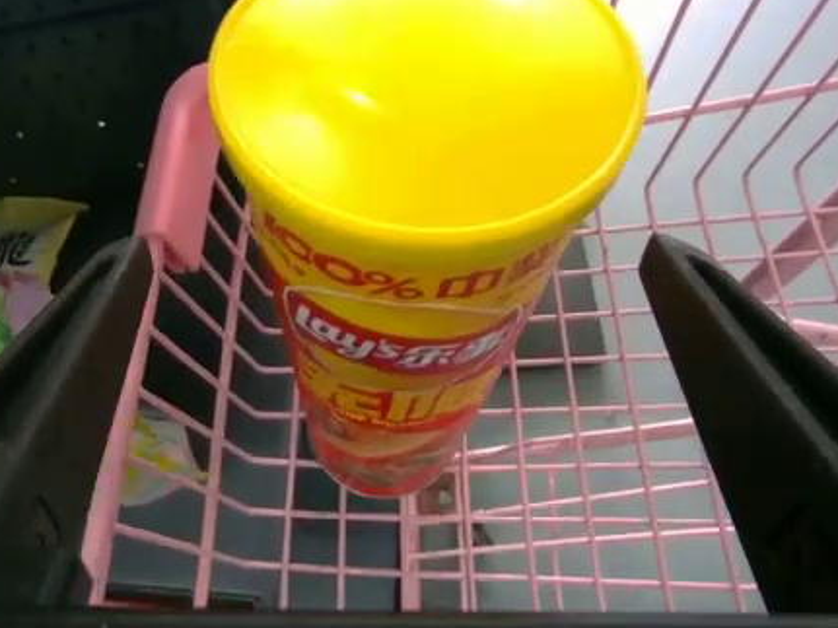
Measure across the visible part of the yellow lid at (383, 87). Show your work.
Actual span: about 7.1 cm
Opposite edges: (210, 87), (644, 87)
Span in the image = 644 - 210 = 434 px
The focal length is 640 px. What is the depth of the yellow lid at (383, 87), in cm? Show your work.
Distance from the camera = focal length * actual span / span in the image = 640 * 7.1 / 434 = 10.5 cm
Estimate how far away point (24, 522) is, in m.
0.075
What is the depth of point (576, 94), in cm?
10.5
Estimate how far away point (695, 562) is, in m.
0.746
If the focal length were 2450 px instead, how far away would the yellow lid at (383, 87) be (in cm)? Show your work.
Distance from the camera = focal length * actual span / span in the image = 2450 * 7.1 / 434 = 40.1 cm
